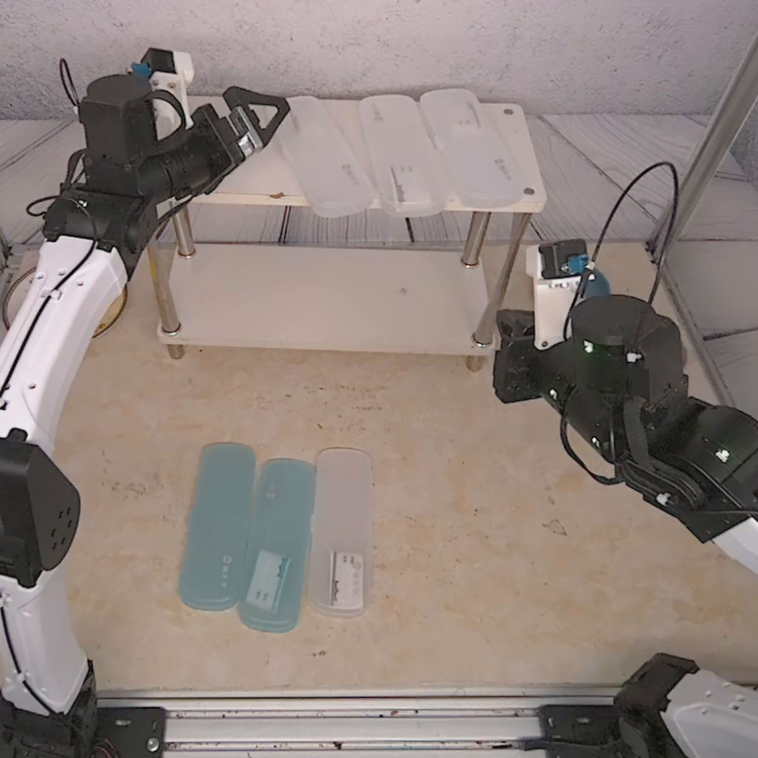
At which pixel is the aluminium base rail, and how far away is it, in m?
(366, 749), 0.757 m
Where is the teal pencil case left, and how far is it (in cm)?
(222, 505), 93.1 cm
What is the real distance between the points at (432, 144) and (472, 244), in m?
0.284
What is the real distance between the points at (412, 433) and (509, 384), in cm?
40.2
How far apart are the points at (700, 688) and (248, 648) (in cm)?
46.3
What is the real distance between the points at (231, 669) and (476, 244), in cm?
68.7
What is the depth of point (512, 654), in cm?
81.3
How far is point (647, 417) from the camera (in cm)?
48.6
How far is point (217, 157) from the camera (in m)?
0.697
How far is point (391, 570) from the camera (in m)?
0.876
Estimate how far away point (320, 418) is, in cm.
101.8
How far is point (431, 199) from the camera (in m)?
0.786
